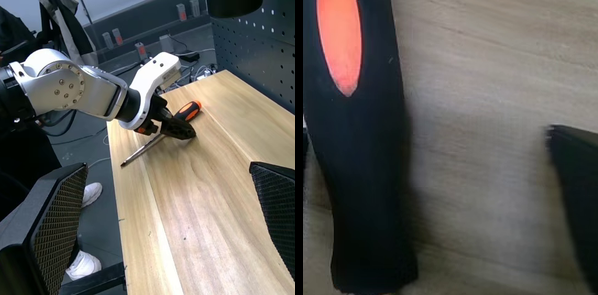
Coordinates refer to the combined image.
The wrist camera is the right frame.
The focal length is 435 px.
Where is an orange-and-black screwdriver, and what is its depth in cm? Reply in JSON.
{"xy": [346, 110], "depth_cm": 9.2}
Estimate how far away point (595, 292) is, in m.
0.082
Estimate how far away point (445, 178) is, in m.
0.107
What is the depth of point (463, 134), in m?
0.109
